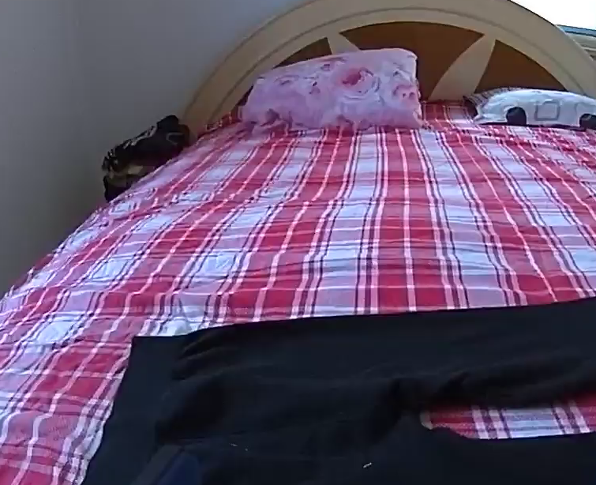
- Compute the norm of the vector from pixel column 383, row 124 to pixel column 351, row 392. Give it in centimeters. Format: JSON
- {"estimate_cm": 115}
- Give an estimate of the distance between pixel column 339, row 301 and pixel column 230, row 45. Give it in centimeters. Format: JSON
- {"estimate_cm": 170}
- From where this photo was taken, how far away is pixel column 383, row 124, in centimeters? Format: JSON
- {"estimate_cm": 138}
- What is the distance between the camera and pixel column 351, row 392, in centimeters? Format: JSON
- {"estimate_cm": 34}
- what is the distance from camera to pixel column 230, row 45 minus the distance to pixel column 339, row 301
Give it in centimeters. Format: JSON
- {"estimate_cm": 140}
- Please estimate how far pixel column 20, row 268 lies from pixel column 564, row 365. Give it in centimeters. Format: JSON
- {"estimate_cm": 172}
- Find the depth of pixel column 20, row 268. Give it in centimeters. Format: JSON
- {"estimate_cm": 155}
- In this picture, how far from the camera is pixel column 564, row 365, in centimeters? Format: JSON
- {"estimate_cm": 35}
